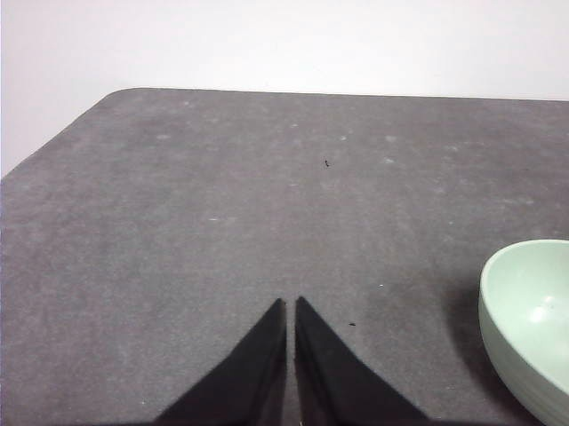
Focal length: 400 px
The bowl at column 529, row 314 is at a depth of 10.7 in.
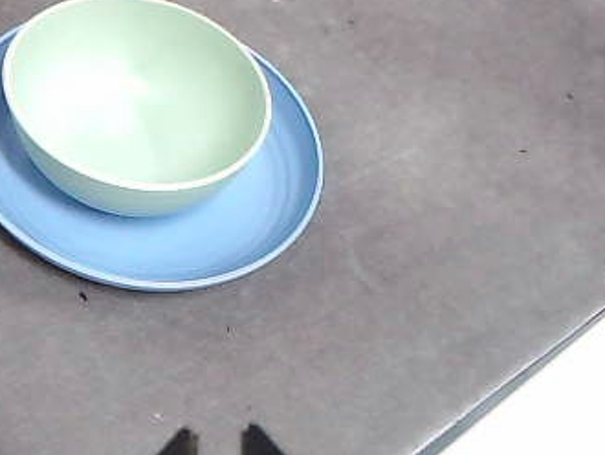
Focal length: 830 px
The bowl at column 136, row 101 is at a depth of 19.1 in.
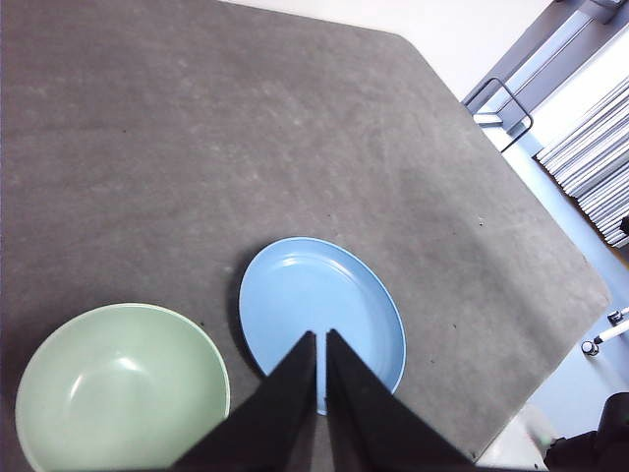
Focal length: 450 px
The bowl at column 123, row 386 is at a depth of 14.2 in.
